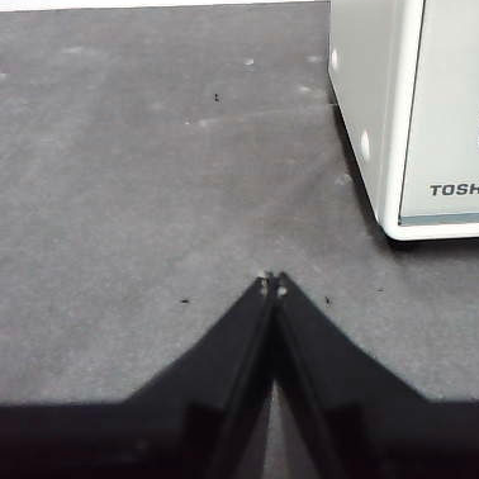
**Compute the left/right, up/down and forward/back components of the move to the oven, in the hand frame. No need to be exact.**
3 in to the right, then 1 in up, then 5 in forward

